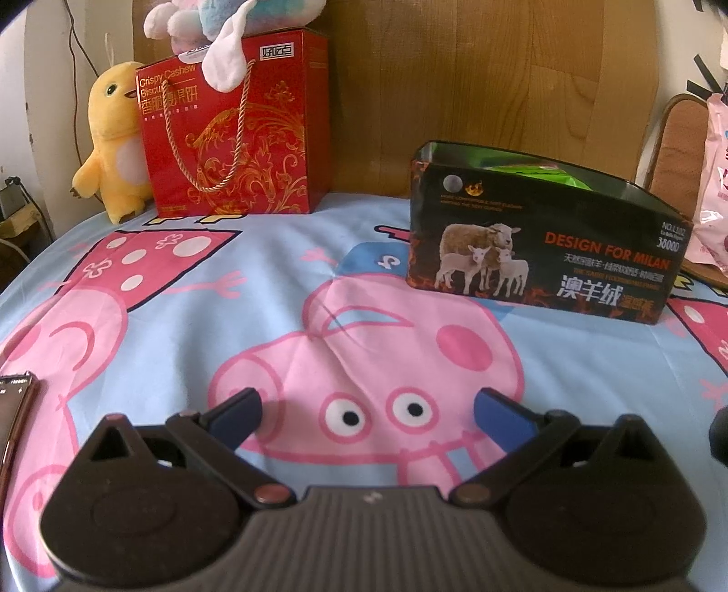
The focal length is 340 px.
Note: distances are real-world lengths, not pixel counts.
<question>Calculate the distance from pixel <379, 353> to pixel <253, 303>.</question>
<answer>It's about 8.8 cm.</answer>
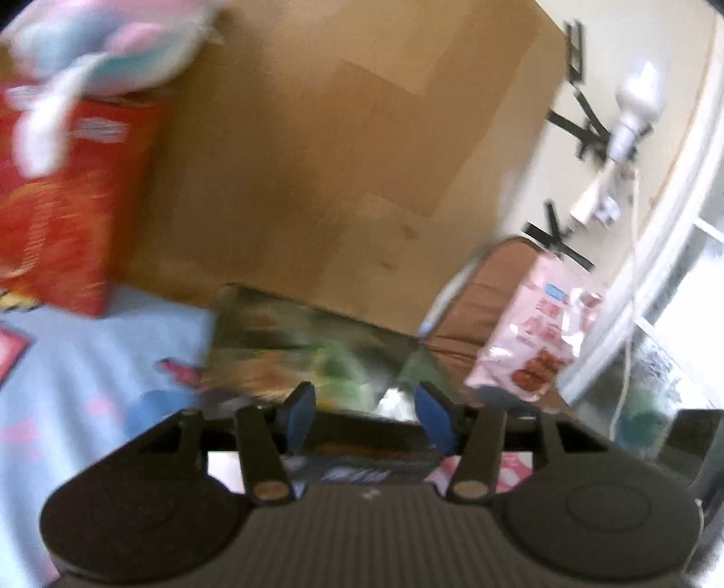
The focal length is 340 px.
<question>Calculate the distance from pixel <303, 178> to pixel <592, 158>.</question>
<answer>It's about 44.2 cm.</answer>
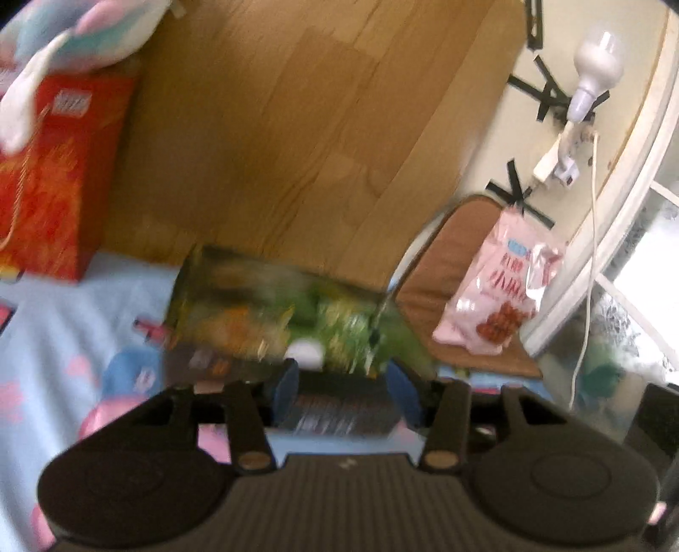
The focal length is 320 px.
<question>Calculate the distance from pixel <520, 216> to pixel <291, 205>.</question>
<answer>It's about 31.4 cm.</answer>
